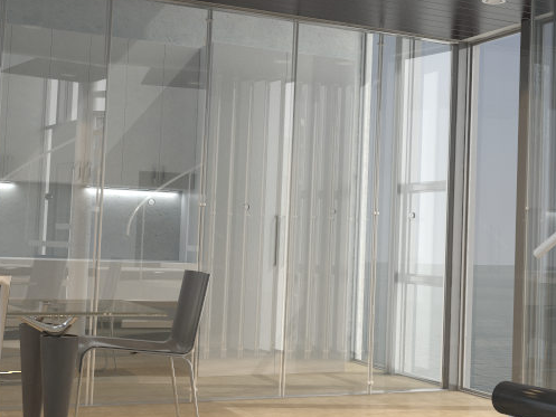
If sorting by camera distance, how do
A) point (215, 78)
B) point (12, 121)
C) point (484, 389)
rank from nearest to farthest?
point (12, 121)
point (215, 78)
point (484, 389)

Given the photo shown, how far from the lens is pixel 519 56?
7.04 meters

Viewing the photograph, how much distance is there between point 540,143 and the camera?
5.23m

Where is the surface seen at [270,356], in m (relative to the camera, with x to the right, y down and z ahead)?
(-0.05, 1.03, 6.99)

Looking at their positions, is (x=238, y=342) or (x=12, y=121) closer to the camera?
(x=12, y=121)

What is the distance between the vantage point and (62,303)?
5.22 meters

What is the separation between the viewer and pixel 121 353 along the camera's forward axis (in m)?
6.59

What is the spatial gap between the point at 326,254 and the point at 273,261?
0.40 m

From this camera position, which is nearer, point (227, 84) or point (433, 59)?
point (227, 84)

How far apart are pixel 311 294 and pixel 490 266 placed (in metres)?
1.35

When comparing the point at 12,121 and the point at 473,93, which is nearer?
the point at 12,121

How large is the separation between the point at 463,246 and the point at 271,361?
1760mm

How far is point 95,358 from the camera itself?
654cm

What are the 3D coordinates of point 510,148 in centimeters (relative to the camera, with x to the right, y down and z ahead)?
(169, -44, 710)

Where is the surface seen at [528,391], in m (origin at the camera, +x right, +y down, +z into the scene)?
(0.73, 0.54, 2.86)

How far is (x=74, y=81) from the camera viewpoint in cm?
650

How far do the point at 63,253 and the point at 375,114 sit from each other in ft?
8.00

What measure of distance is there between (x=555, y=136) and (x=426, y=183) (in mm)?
2424

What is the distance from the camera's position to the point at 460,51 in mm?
7598

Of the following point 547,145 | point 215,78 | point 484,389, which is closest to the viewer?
point 547,145

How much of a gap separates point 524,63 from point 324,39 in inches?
56.9

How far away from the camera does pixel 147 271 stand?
21.8 feet

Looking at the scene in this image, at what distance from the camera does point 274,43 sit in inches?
277
